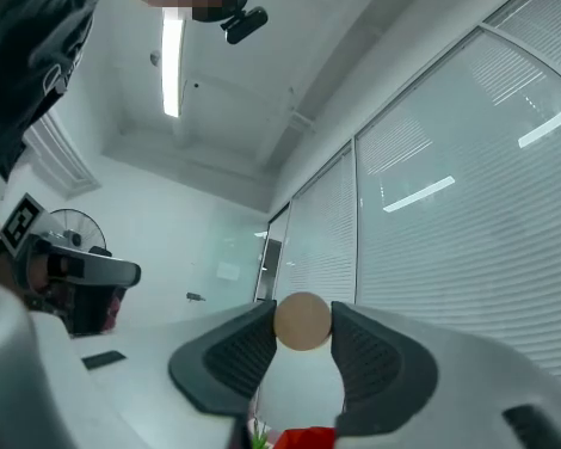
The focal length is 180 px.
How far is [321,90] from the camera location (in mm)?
1784

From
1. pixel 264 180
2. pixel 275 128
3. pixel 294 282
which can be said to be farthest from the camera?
pixel 264 180

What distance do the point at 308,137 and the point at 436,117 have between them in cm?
183.4

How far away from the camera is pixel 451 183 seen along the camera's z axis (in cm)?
44.3

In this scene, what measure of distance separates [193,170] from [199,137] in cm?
60.9

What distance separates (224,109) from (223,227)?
5.415 ft

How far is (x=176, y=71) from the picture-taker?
120.2 cm

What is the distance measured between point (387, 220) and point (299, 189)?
1.26 m

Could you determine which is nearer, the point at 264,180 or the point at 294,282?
the point at 294,282

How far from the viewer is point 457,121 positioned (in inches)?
16.79

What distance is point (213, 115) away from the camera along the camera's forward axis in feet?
7.55

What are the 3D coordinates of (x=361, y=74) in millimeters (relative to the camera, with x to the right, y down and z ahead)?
(727, -1417, 1260)

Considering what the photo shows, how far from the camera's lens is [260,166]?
304.8 centimetres

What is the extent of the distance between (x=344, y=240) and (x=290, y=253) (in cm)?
74.0

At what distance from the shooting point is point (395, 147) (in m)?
0.74

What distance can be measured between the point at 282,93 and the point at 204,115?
3.995ft

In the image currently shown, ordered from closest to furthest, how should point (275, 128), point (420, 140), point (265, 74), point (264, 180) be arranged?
1. point (420, 140)
2. point (265, 74)
3. point (275, 128)
4. point (264, 180)

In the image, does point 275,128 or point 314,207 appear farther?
point 275,128

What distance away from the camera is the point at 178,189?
7.833ft

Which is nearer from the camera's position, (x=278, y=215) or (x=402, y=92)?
(x=402, y=92)

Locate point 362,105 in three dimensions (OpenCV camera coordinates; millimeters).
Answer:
(613, -917, 1122)

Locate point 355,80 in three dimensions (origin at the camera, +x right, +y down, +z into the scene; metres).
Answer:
(0.696, -1.407, 1.345)

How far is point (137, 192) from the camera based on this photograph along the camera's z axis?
2.17 m
